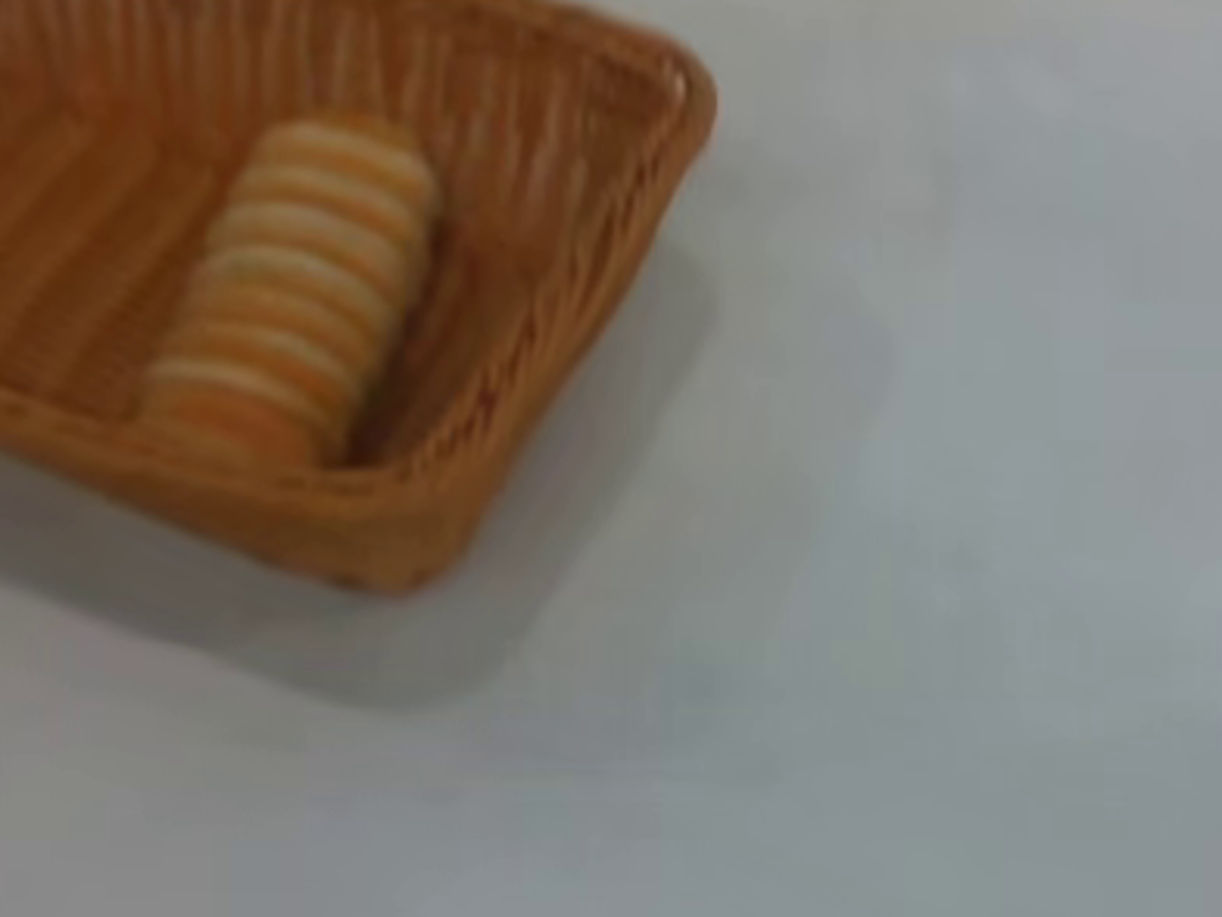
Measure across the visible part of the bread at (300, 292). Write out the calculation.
True size ≈ 6.1 cm
Edges: (205, 250), (398, 337)
Size in the image = √((398 − 205)² + (337 − 250)²) = 212 px
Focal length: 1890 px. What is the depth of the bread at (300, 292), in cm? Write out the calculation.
Distance from the camera = focal length × true size ÷ size in the image = 1890 × 6.1 ÷ 212 = 54.4 cm
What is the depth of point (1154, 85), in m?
0.694
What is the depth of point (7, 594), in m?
0.553
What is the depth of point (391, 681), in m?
0.542
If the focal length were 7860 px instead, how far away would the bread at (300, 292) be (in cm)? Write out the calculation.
Distance from the camera = focal length × true size ÷ size in the image = 7860 × 6.1 ÷ 212 = 226.2 cm
